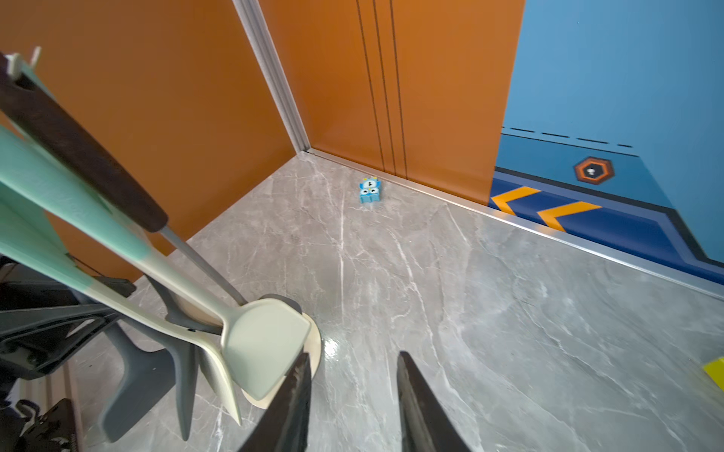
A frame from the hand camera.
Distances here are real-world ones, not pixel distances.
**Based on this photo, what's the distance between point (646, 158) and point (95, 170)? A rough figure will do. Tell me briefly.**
Close to 58 cm.

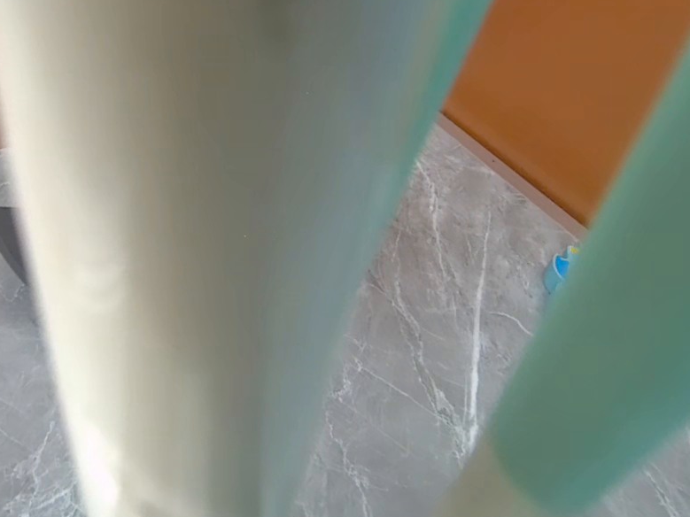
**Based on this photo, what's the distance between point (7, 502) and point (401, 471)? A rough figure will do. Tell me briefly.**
Close to 23 cm.

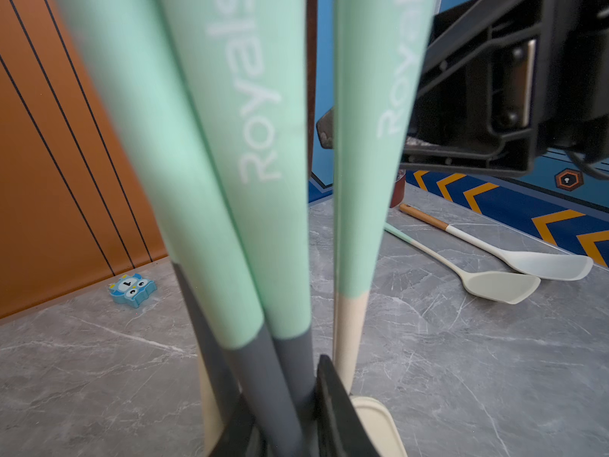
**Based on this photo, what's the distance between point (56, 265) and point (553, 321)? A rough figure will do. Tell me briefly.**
Close to 84 cm.

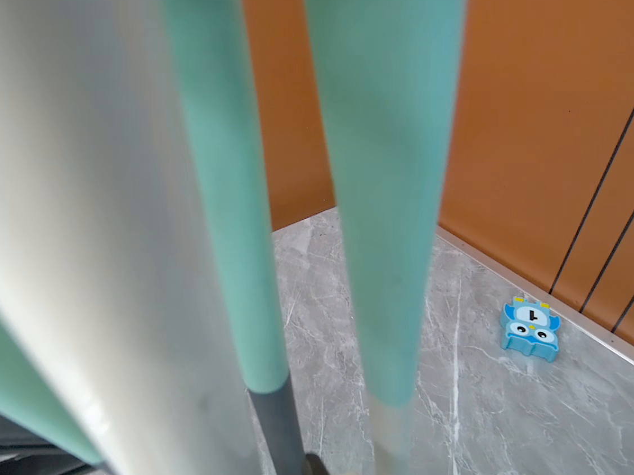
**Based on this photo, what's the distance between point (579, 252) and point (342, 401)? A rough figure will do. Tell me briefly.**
Close to 34 cm.

